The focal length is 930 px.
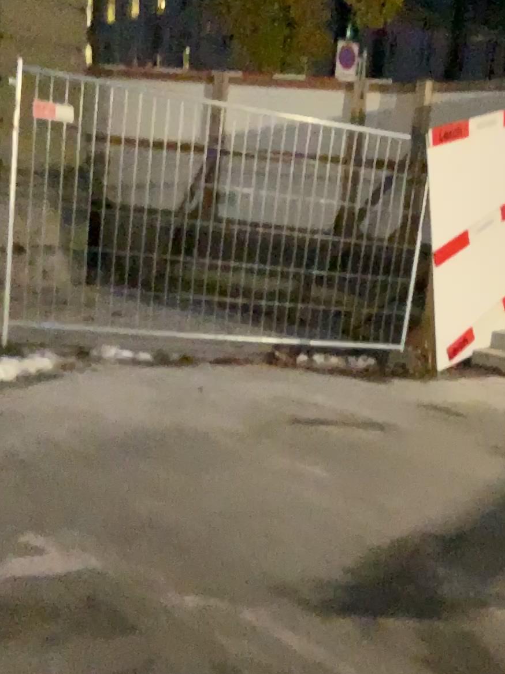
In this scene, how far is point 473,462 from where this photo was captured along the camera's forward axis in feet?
16.0

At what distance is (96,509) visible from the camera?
4.04 meters

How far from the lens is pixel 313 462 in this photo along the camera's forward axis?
4.71 metres

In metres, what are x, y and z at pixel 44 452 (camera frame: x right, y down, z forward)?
(-1.03, 0.58, 4.62)

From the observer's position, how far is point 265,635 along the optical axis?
2999 millimetres

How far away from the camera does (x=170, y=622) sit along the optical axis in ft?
10.1

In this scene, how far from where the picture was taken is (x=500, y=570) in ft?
11.7

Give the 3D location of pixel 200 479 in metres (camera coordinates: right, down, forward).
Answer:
(-0.25, 0.68, 4.43)

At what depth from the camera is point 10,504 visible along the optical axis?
405 cm

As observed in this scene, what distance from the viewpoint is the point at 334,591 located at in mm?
3340

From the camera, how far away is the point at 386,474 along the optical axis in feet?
15.1
